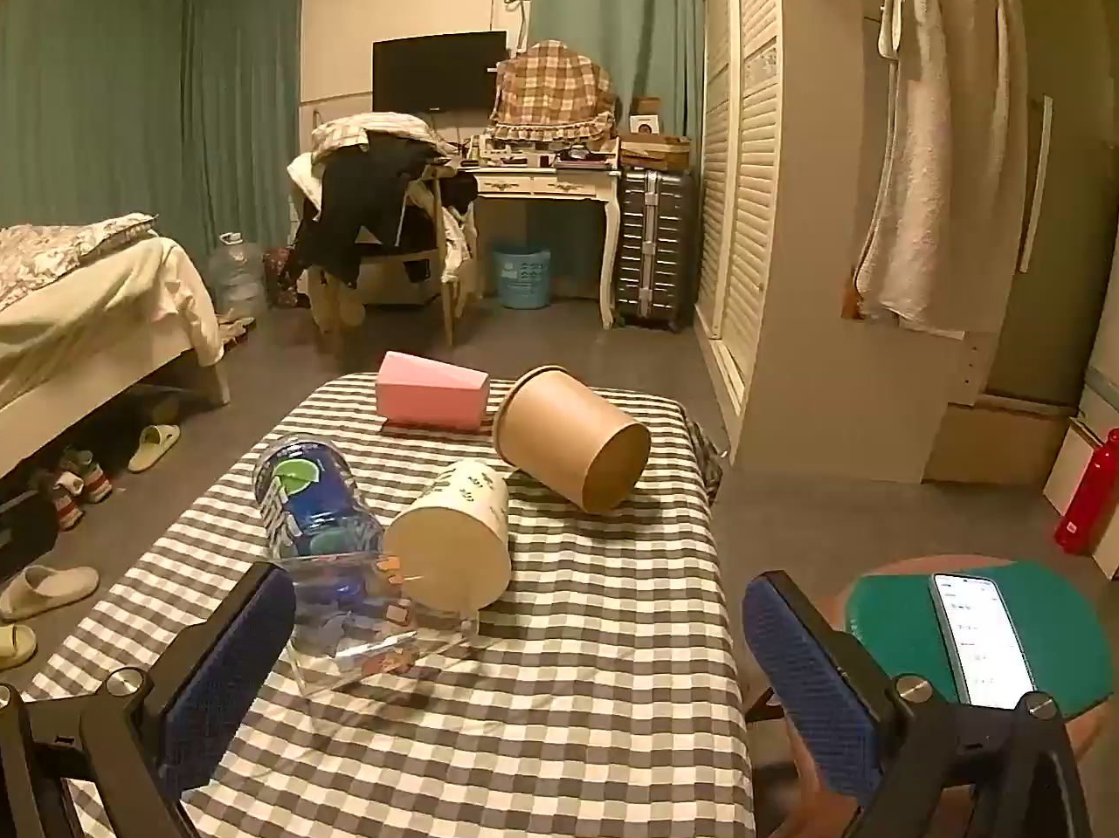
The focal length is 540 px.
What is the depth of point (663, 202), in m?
2.080
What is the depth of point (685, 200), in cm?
207.7
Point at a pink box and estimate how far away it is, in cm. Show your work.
Pixel: (417, 389)
Opposite edges: (376, 383), (486, 403)
Apparent size = sqrt((486 - 376)^2 + (403 - 383)^2) = 112 px
Actual size ≈ 9.9 cm
Depth = focal length * actual size / apparent size = 540 * 9.9 / 112 = 47.7 cm
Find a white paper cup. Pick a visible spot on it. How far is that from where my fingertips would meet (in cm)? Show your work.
Where the fingertips would meet: at (525, 562), depth ≈ 12.9 cm
White paper cup: at (445, 539), depth ≈ 27.5 cm
Ahead = object depth - fingertip depth = 27.5 - 12.9 = 14.6 cm
Right of the fingertips ≈ -4.0 cm
Down from the fingertips ≈ 2.9 cm
Total distance = sqrt(ahead^2 + right^2 + down^2) = sqrt(14.6^2 + (-4.0)^2 + 2.9^2) = 15.4 cm
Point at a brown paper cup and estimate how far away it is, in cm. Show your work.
Pixel: (553, 429)
Opposite edges: (504, 396), (637, 479)
Apparent size = sqrt((637 - 504)^2 + (479 - 396)^2) = 157 px
Actual size ≈ 11.3 cm
Depth = focal length * actual size / apparent size = 540 * 11.3 / 157 = 38.9 cm
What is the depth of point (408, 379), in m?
0.469
